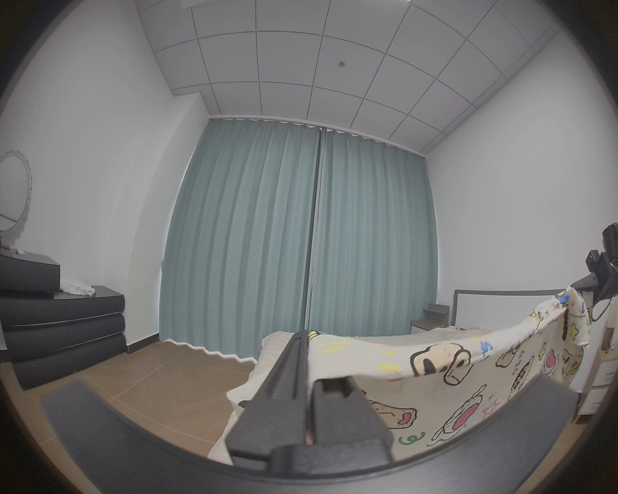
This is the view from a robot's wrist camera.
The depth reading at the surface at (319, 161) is 1.9 m.
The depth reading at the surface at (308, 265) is 1.7 m.
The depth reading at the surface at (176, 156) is 1.4 m.
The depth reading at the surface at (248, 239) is 1.7 m.
